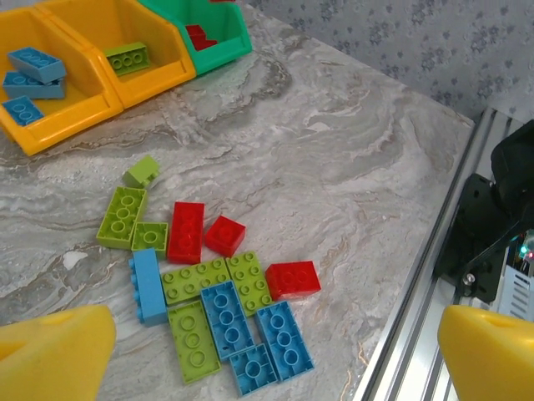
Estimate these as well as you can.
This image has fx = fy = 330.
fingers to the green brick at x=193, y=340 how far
0.226 meters
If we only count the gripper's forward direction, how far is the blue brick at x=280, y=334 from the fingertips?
0.143 meters
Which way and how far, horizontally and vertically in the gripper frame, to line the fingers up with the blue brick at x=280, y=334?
right: 0.006 meters and down: 0.161 meters
